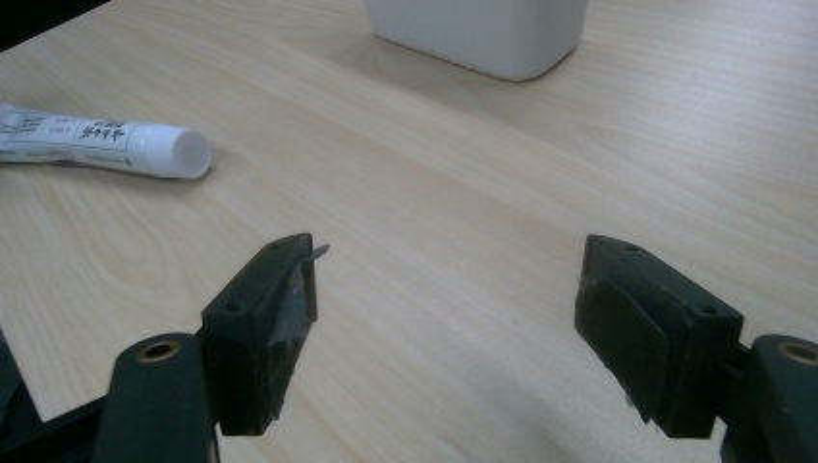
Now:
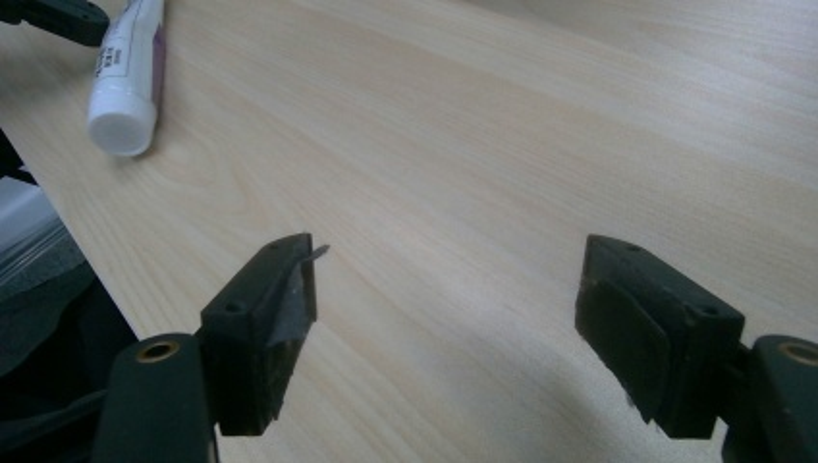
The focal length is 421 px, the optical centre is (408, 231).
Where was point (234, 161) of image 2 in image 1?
[186, 262]
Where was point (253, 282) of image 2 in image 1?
on the gripper
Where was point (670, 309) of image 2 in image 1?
on the gripper
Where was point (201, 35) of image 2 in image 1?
[166, 119]
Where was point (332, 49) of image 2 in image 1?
[293, 140]
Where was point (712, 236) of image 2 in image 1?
hidden
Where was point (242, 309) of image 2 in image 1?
on the gripper
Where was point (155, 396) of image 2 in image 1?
on the gripper
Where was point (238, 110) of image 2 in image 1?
[195, 205]
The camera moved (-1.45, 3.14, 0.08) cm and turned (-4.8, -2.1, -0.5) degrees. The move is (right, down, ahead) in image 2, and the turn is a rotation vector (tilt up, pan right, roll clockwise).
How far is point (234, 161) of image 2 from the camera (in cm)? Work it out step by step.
Match in image 1: (186, 262)
Lens distortion: small
With the camera's turn undone = (186, 262) rotated by (4.8, 2.1, 0.5) degrees = (206, 225)
Shift in y = 225 − 161 = 64 px
Pixels from centre = 225 − 231 = -6 px
Depth = (focal length × move down − pixels from centre × move ahead) / shift = (421 × 3.14 − (-6) × 0.08) / 64 = (1321.94 − (-0.48)) / 64 = 1322.42 / 64 = 20.7 cm
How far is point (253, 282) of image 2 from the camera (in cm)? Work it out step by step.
Match in image 1: it moves with the camera, so can't triangulate
Depth ≈ 7.6 cm
